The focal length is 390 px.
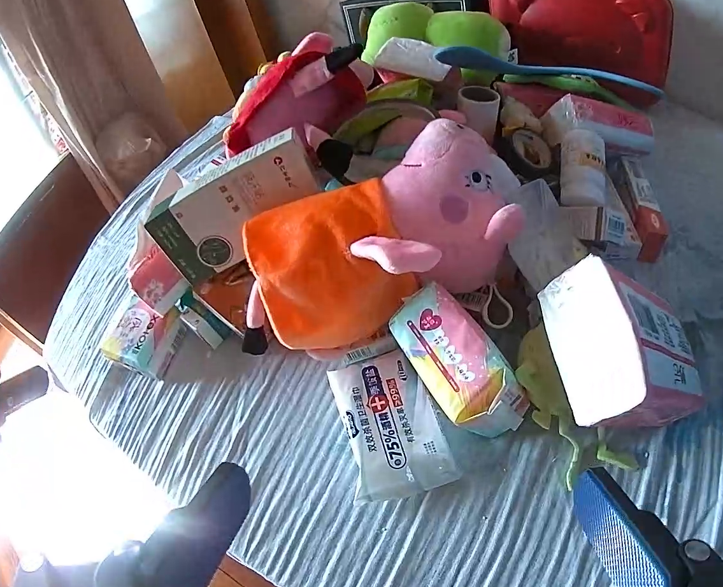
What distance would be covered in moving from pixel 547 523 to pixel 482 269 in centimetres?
17.4

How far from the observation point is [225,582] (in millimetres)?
839

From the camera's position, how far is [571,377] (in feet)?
0.601

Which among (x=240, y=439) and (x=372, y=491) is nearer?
(x=372, y=491)

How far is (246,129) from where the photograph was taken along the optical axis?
0.969 ft

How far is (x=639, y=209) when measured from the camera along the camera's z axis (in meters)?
0.296

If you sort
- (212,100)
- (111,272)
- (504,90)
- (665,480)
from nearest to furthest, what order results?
(665,480)
(504,90)
(111,272)
(212,100)

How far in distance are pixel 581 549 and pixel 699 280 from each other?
0.276m

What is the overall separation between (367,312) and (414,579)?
0.580 feet

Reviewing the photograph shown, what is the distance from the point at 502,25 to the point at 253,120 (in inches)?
15.66

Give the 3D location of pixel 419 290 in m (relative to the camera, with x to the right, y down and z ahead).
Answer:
(0.037, -0.002, 0.247)

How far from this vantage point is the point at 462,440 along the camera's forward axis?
0.246 m

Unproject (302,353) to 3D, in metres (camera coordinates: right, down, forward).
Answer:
(-0.050, 0.050, 0.328)

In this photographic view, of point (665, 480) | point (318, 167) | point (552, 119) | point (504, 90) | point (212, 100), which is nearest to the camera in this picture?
point (665, 480)

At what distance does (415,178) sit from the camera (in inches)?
9.39

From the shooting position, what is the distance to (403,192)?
24.0 centimetres

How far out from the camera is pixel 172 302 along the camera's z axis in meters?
0.344

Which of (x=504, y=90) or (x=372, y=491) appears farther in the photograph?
(x=504, y=90)

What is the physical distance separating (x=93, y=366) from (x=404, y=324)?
40.7 cm

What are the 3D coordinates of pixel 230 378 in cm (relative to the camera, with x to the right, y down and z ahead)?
(-11.8, 7.2, 33.2)

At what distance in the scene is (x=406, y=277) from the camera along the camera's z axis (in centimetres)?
24.6

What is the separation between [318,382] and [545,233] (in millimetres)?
209

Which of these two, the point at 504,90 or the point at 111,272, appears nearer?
the point at 504,90
